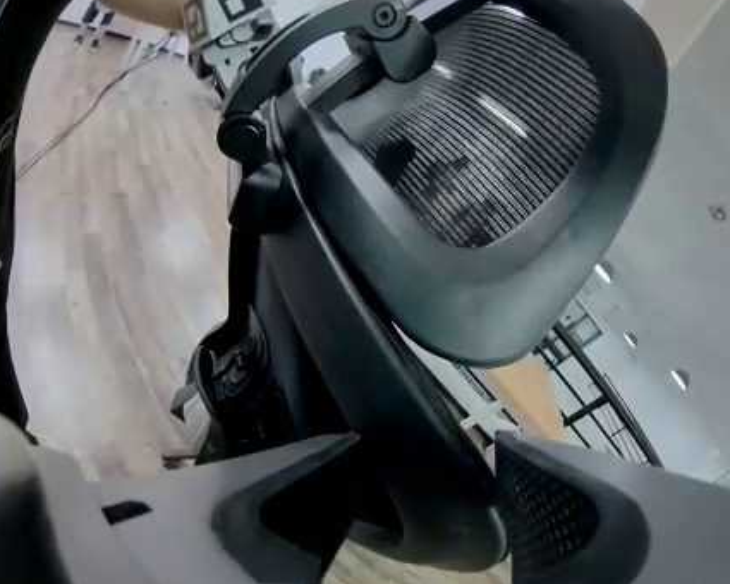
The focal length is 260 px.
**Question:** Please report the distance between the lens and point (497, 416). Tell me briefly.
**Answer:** That's 1.59 meters.

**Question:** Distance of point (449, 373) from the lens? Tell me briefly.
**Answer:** It's roughly 1.87 meters from the lens.

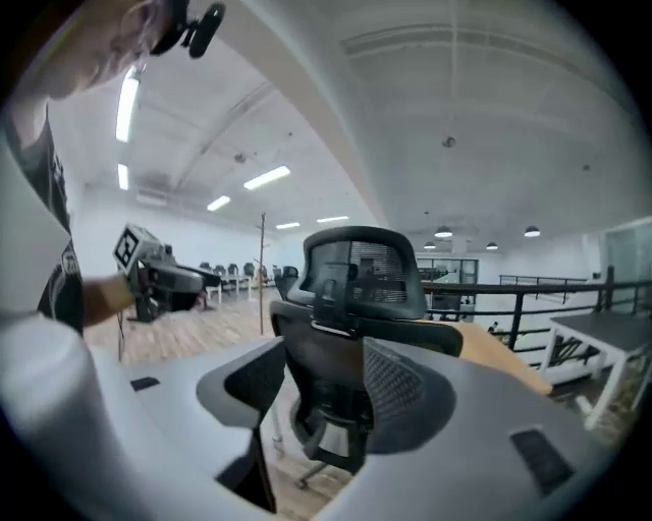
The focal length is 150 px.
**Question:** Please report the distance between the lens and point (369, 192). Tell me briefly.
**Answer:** That's 2.00 meters.

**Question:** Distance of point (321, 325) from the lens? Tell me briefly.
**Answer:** It's roughly 0.31 meters from the lens.

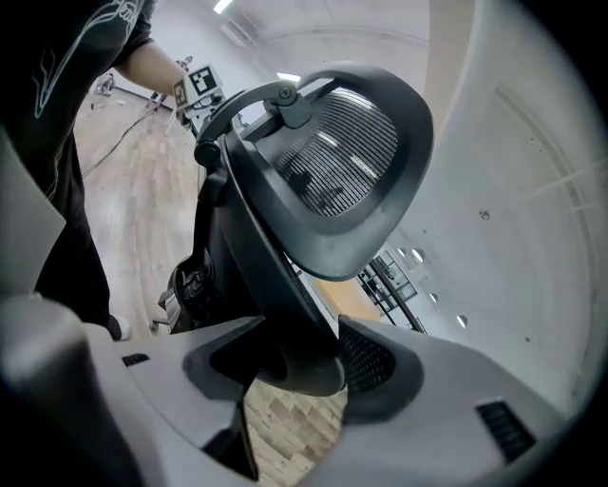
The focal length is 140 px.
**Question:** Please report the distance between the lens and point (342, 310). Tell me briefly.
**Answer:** That's 0.77 meters.

